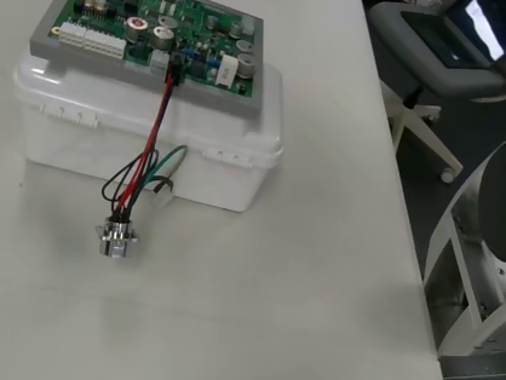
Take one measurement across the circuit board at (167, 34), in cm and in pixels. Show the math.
Real size ≈ 19.1 cm
Endpoints: (55, 2), (262, 61)
Size in pixels = √((262 − 55)² + (61 − 2)²) = 215 px
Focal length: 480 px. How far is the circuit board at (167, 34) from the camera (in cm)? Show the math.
Depth = focal length × real size ÷ size in pixels = 480 × 19.1 ÷ 215 = 42.6 cm
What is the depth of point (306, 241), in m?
0.56
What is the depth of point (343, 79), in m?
0.82
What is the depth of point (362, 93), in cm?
81.6
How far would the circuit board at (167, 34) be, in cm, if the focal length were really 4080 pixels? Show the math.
Depth = focal length × real size ÷ size in pixels = 4080 × 19.1 ÷ 215 = 362.5 cm
